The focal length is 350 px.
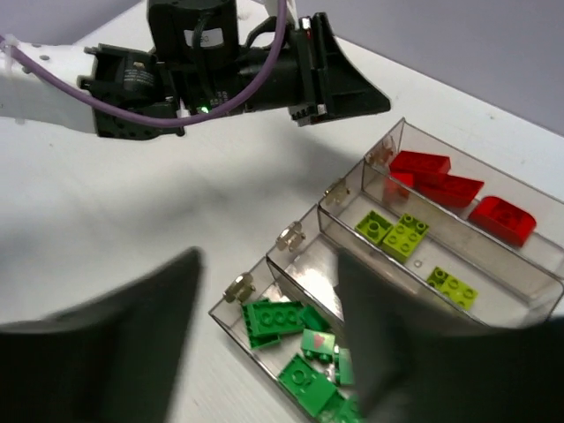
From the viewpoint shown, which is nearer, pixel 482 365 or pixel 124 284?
pixel 482 365

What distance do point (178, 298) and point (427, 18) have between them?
53.3 cm

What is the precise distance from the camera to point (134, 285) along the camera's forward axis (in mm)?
98

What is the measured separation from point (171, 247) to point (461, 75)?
1.568 ft

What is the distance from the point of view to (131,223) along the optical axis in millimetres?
482

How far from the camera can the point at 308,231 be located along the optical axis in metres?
0.40

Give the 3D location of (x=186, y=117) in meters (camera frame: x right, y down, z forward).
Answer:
(-0.086, -0.084, 0.311)

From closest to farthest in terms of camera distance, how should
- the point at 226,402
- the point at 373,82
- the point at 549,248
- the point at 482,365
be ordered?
1. the point at 482,365
2. the point at 226,402
3. the point at 549,248
4. the point at 373,82

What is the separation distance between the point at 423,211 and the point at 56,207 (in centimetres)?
51.7

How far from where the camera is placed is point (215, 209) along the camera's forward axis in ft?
1.55

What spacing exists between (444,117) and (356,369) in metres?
0.47

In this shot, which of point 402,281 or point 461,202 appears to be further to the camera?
point 461,202

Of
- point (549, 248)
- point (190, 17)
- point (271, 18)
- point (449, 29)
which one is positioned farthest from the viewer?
point (449, 29)

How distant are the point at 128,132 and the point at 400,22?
0.43 m

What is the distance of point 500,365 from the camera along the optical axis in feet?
0.15

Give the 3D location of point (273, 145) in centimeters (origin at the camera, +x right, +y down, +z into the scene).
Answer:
(-1.3, -9.8, 51.5)

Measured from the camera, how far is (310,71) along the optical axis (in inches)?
12.47

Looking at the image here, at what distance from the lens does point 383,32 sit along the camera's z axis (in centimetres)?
55.9

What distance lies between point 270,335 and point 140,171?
0.33 meters

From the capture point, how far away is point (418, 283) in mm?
326

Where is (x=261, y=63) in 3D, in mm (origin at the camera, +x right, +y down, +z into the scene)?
(-18, -132, 310)

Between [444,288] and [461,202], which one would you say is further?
[461,202]

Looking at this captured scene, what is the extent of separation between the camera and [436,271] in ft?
1.18
